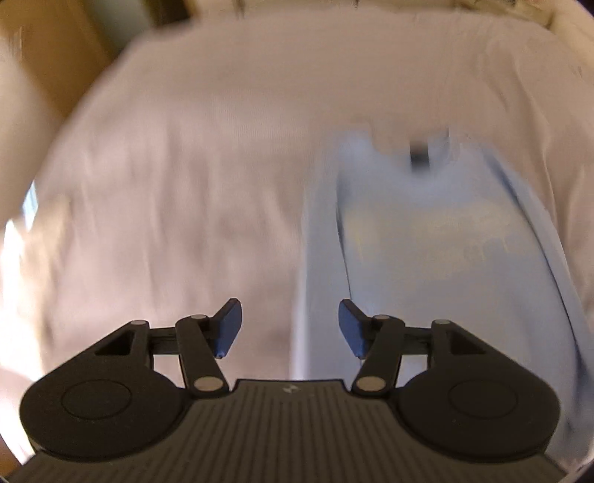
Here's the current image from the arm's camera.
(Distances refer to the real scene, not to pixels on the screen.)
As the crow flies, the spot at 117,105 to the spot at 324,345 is 64 cm.
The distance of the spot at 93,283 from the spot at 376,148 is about 44 cm.
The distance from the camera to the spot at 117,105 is 48 cm.
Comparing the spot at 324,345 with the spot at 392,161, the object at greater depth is the spot at 392,161.
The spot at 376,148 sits 35 cm from the camera.
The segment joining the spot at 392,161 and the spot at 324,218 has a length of 13 cm.
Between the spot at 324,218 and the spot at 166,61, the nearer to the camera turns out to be the spot at 324,218.
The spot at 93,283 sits 32 cm from the camera.
